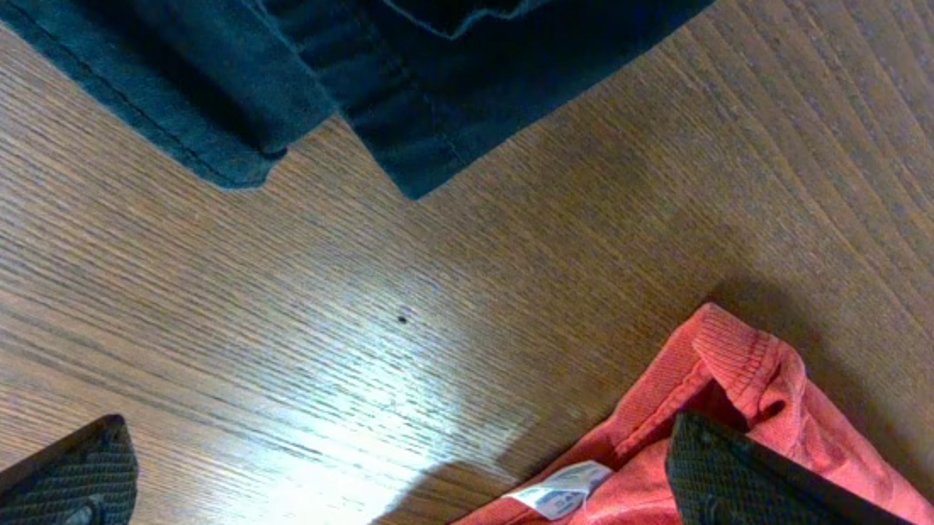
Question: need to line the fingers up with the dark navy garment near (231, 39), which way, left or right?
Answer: left

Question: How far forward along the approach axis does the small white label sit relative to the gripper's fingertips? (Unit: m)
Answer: 0.071 meters

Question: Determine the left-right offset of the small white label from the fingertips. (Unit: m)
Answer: 0.058 meters right

